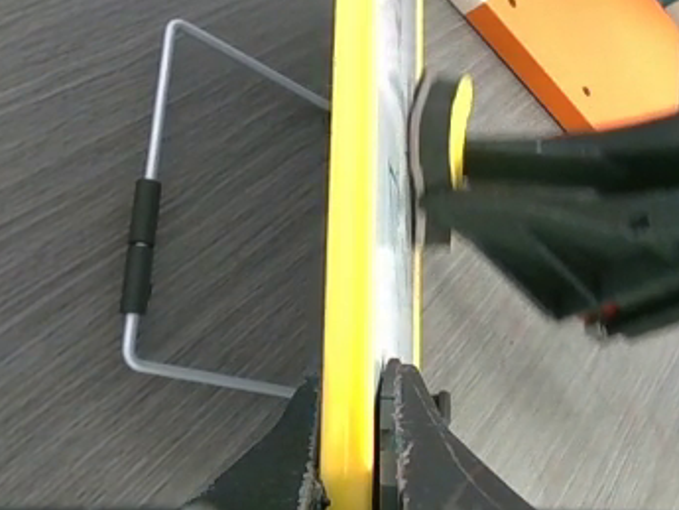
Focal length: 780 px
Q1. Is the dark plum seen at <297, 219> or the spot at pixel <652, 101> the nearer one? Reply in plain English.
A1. There isn't a dark plum in this view.

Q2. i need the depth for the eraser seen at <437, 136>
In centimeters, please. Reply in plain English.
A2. 27.8 centimeters from the camera.

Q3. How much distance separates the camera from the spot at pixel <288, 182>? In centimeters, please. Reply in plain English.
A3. The spot at pixel <288, 182> sits about 37.8 centimeters away.

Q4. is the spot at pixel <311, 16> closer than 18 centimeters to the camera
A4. No

